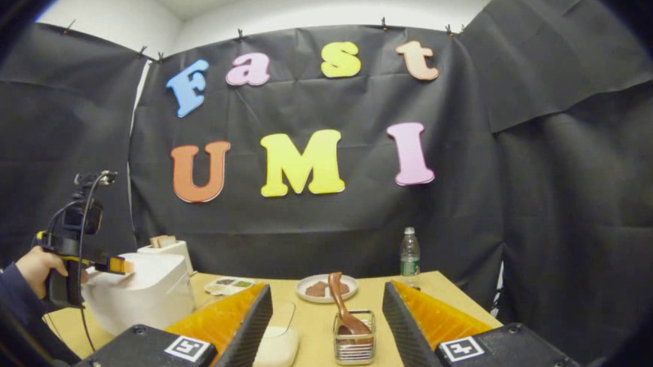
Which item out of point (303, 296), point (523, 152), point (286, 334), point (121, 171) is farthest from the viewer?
point (121, 171)

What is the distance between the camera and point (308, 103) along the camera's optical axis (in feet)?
3.271

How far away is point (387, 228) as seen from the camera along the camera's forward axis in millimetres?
909

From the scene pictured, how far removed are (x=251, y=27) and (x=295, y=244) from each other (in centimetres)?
131.4

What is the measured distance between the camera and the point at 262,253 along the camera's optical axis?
3.032ft

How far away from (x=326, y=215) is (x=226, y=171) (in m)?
0.481

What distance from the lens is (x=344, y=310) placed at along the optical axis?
388 mm

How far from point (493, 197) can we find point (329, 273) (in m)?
0.794

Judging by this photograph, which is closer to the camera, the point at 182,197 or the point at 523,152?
the point at 523,152

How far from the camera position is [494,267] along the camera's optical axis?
84.0cm

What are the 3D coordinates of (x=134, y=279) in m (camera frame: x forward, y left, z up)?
(0.303, 0.356, -0.198)

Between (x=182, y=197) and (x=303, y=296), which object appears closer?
(x=303, y=296)

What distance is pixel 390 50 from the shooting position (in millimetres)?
982

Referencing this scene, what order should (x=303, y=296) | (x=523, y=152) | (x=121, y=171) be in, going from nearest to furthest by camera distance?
(x=303, y=296)
(x=523, y=152)
(x=121, y=171)

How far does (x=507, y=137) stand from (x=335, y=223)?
0.845m

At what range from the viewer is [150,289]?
305 mm

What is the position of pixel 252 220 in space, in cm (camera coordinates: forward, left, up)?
(94.8, 30.2, -17.1)

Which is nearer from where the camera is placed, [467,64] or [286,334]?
[286,334]

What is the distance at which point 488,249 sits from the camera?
0.851 m

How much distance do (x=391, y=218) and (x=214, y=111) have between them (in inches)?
37.69

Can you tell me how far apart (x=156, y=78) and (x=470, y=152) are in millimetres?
1663

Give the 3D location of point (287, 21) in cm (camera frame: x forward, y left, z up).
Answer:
(106.1, 21.6, 105.0)

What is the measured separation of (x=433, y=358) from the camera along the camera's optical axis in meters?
0.059
